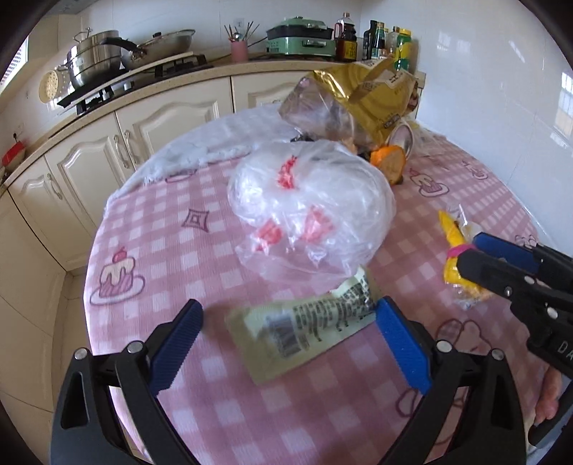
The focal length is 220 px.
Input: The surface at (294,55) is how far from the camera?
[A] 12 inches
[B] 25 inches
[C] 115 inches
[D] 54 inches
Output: B
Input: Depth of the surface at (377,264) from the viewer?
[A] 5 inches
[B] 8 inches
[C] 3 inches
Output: A
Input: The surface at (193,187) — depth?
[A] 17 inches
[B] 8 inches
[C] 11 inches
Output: B
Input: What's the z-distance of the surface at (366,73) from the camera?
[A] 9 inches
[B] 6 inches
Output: B
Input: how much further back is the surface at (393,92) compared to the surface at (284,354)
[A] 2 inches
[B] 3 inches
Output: A
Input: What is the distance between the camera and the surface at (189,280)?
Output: 5 inches
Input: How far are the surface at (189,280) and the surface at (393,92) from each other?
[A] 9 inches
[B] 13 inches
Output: A
